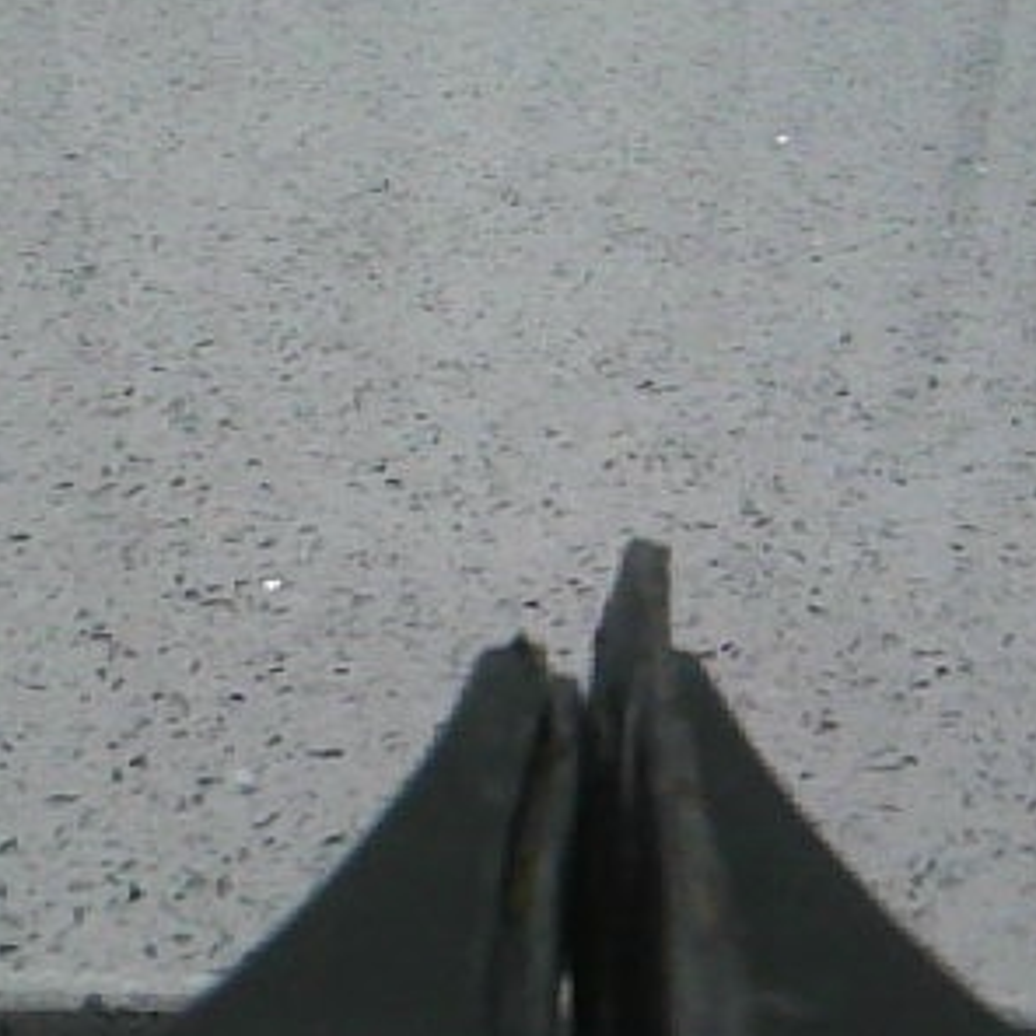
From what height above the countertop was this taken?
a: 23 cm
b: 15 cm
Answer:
b: 15 cm
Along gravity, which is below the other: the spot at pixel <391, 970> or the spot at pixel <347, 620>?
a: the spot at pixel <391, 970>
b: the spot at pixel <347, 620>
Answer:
b: the spot at pixel <347, 620>
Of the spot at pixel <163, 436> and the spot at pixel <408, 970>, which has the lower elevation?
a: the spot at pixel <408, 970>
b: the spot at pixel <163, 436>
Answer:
b: the spot at pixel <163, 436>
